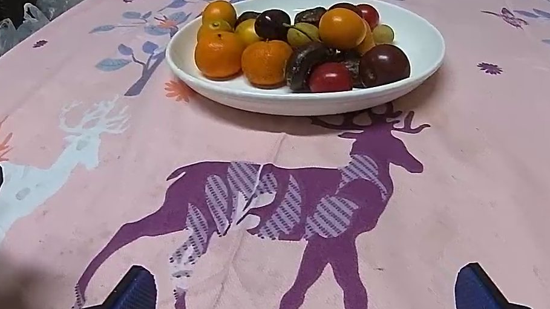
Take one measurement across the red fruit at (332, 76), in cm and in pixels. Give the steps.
Physical size ≈ 3.0 cm
Edges: (309, 78), (351, 76)
Size in pixels = √((351 - 309)² + (78 - 76)²) = 42 px
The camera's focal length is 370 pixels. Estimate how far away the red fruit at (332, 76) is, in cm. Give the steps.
Distance = focal length × physical size / size in pixels = 370 × 3.0 / 42 = 26.4 cm
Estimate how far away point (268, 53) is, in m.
0.285
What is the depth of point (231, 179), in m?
0.228
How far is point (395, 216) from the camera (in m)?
0.201
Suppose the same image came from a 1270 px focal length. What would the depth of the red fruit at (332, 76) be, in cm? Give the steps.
Distance = focal length × physical size / size in pixels = 1270 × 3.0 / 42 = 90.7 cm
